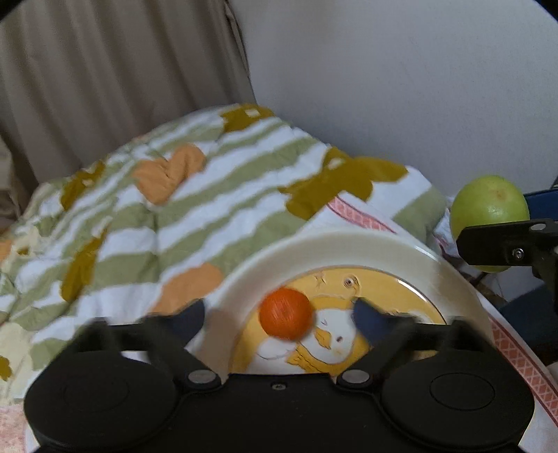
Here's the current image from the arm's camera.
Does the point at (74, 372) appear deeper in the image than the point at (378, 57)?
Nope.
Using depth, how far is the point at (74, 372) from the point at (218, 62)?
132.0 cm.
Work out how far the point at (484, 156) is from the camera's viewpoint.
43.7 cm.
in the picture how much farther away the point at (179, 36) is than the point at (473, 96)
44.3 cm.
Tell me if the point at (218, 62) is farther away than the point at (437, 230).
Yep.
